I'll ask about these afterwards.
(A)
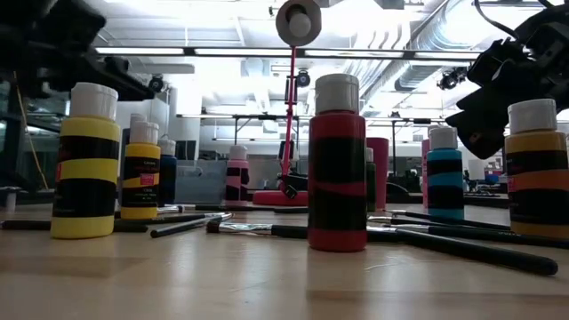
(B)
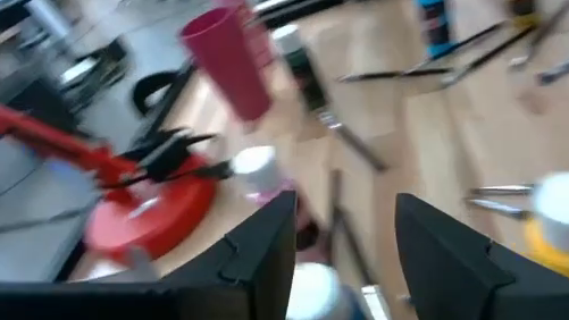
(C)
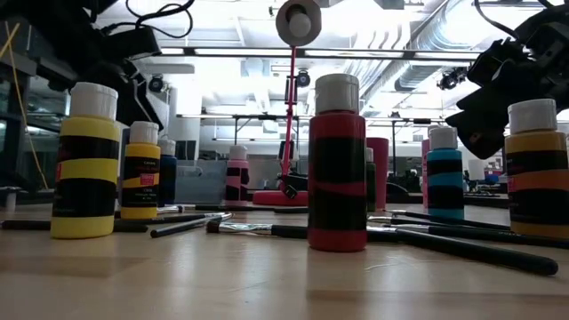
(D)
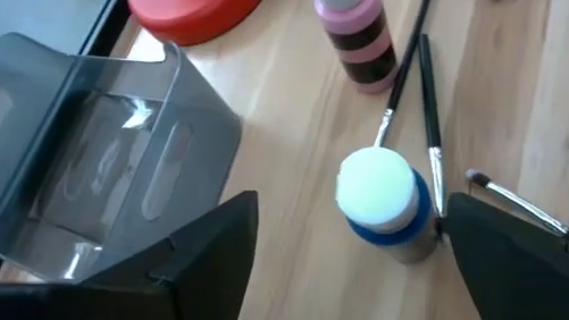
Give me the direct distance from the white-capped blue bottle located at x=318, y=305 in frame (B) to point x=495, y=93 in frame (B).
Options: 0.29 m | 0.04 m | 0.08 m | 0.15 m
0.29 m
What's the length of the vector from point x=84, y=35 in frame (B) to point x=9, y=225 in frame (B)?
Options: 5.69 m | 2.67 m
2.67 m
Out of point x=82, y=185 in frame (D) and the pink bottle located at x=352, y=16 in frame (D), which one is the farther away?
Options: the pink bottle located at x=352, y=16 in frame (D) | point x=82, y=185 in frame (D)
point x=82, y=185 in frame (D)
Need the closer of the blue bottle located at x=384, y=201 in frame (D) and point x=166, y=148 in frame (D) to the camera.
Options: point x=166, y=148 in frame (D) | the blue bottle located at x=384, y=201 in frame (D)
the blue bottle located at x=384, y=201 in frame (D)
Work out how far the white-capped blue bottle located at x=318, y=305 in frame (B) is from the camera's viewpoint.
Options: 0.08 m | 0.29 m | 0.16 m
0.16 m
